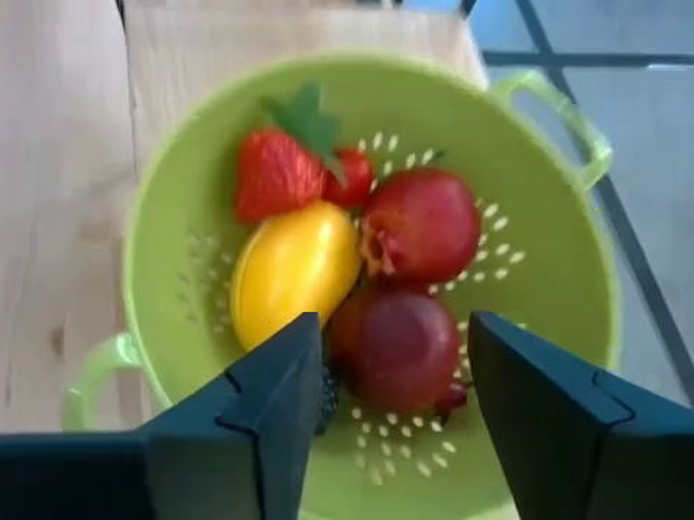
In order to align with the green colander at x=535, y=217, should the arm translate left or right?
Looks like right.
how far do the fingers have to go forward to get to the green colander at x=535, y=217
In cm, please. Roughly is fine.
Estimated 8 centimetres.
